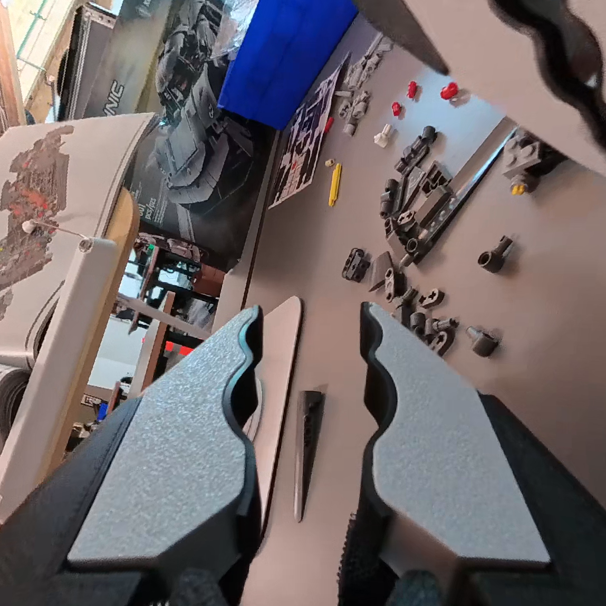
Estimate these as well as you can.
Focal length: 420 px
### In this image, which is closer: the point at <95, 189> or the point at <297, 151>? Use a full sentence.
Of the point at <95, 189> and the point at <297, 151>, the shallower in depth is the point at <95, 189>.

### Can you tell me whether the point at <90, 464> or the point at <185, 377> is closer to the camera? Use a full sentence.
Of the point at <90, 464> and the point at <185, 377>, the camera is closer to the point at <90, 464>.

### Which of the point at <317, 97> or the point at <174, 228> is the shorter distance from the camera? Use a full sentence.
The nearer to the camera, of the point at <317, 97> and the point at <174, 228>, is the point at <317, 97>.

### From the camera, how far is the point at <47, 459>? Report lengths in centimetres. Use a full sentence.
The point at <47, 459> appears at a camera distance of 28.9 cm.

